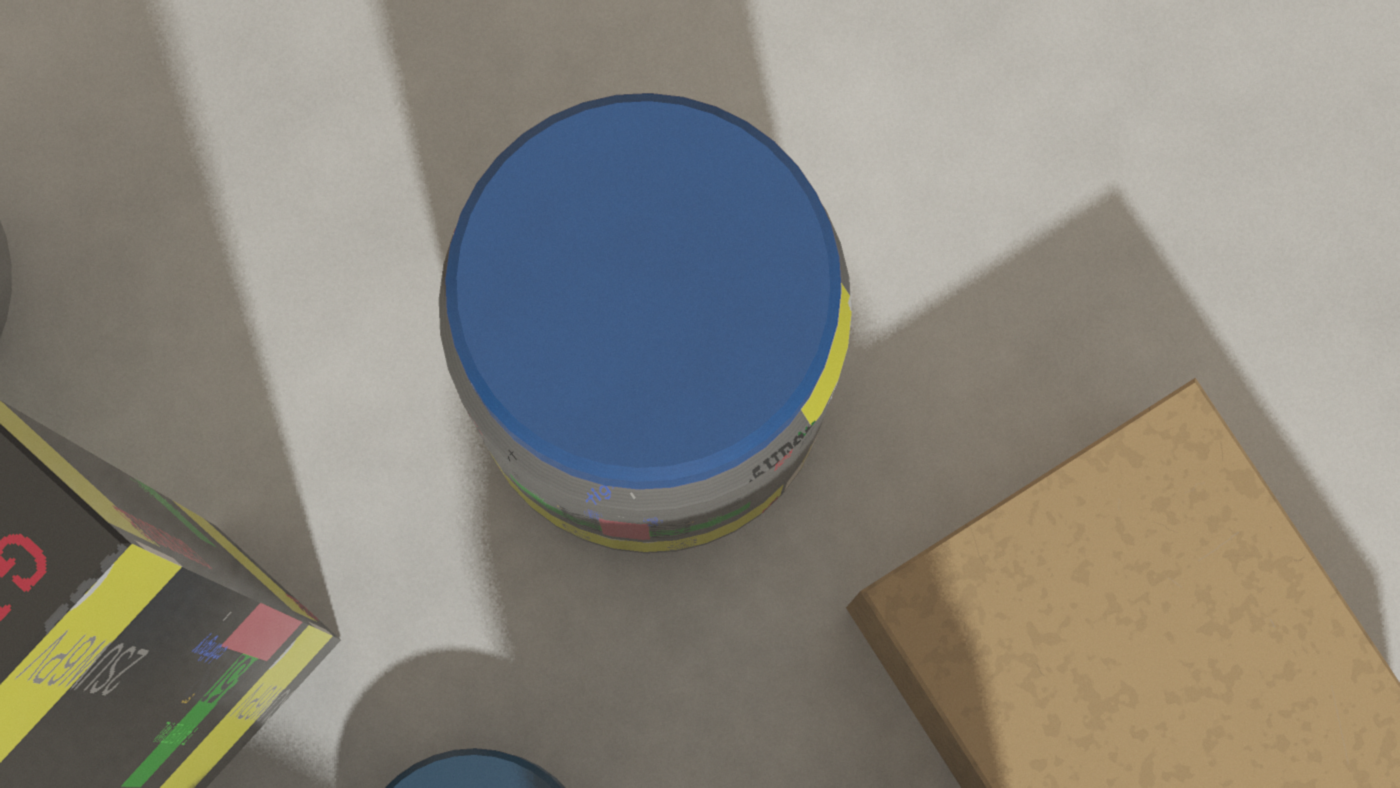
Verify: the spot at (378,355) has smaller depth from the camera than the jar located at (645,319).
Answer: No.
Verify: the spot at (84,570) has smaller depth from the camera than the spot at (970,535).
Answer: Yes.
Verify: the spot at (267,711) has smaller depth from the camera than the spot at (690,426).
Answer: No.
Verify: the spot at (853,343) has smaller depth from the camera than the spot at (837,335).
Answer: No.
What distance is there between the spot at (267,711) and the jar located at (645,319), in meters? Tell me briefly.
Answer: 0.134 m or so.
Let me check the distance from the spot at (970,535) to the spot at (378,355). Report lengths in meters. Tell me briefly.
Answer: 0.130 m
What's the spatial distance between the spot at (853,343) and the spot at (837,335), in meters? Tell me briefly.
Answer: Approximately 0.087 m.
